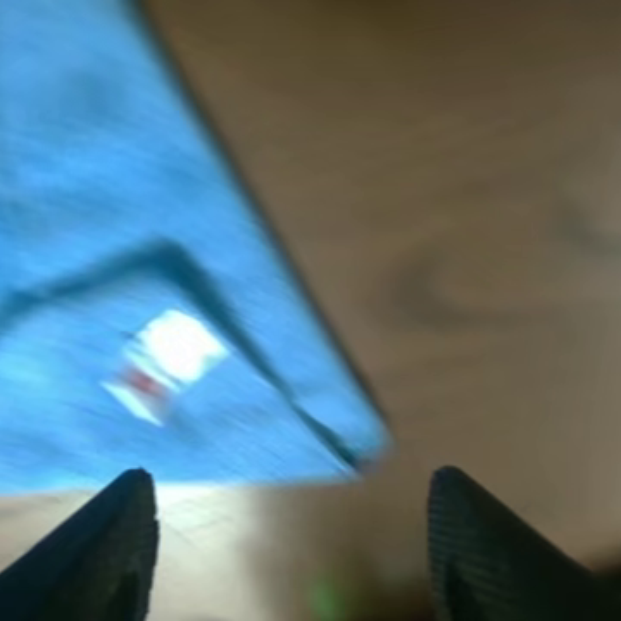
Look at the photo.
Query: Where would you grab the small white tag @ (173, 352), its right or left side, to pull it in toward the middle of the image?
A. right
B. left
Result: A
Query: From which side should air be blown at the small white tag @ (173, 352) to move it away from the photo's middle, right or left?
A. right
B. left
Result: A
